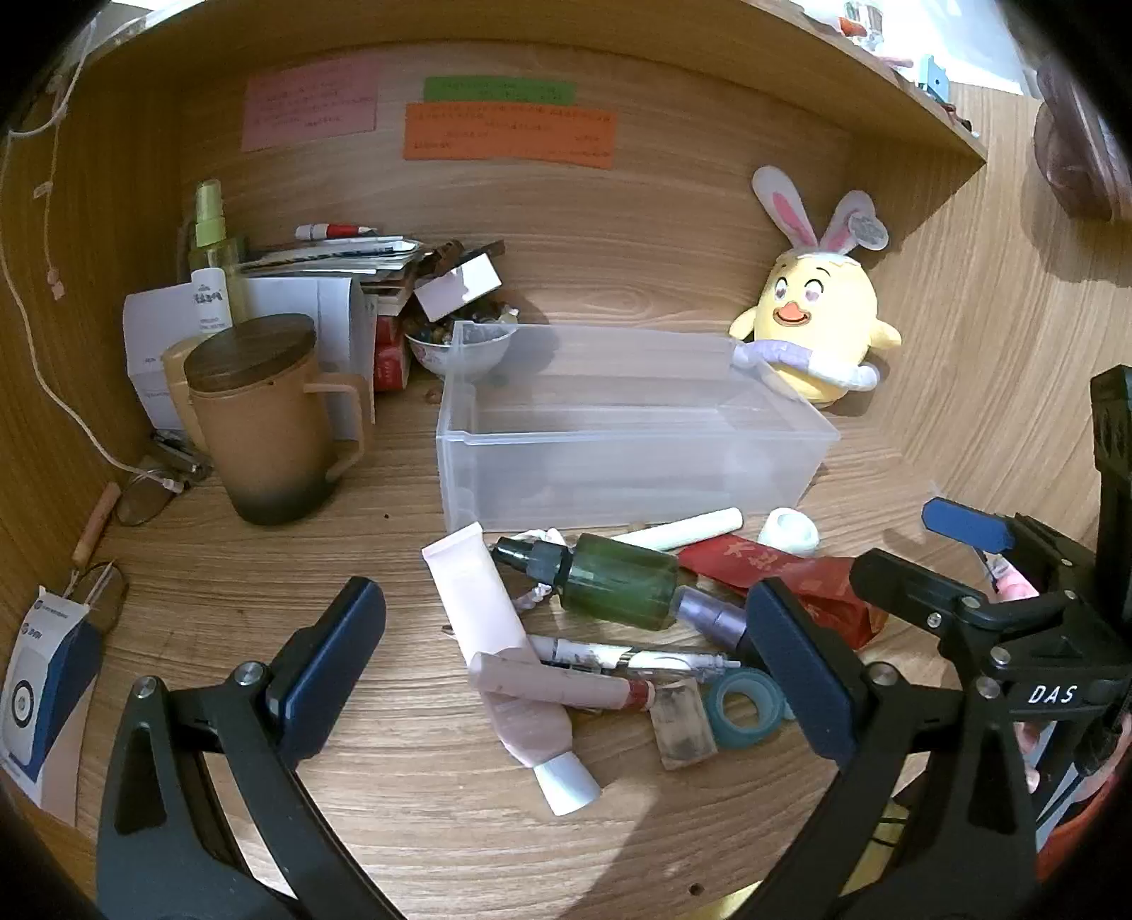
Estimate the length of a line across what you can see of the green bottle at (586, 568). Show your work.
Real size ~ 3.9 cm
Edges: (575, 611), (595, 535)
Size in the image = sqrt((595 - 575)**2 + (611 - 535)**2) = 79 px
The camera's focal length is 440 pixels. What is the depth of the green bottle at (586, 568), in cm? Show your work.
Distance from the camera = focal length * real size / size in the image = 440 * 3.9 / 79 = 21.7 cm
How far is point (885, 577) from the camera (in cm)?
11.3
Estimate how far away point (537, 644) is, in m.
0.186
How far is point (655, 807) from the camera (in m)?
0.139
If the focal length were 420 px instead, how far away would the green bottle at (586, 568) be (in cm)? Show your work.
Distance from the camera = focal length * real size / size in the image = 420 * 3.9 / 79 = 20.7 cm
